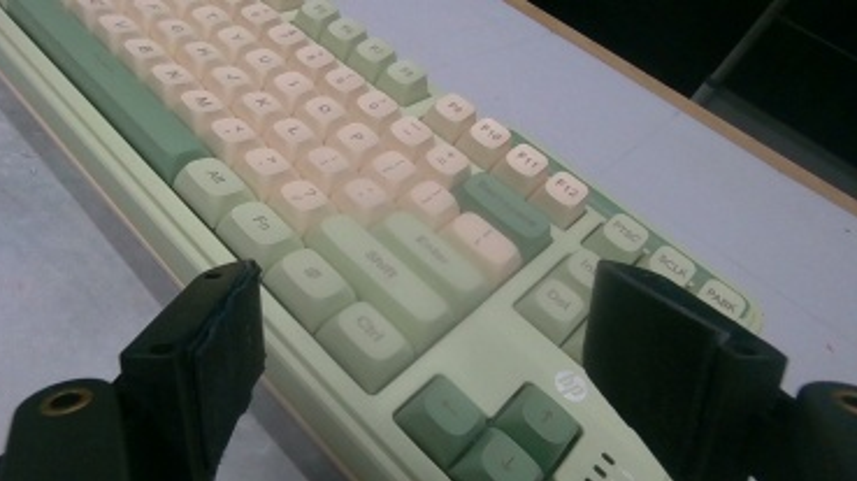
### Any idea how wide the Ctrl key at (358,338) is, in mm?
22

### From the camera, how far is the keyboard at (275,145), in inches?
7.1

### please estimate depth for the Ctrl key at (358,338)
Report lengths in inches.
5.3

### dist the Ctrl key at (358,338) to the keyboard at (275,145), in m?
0.084

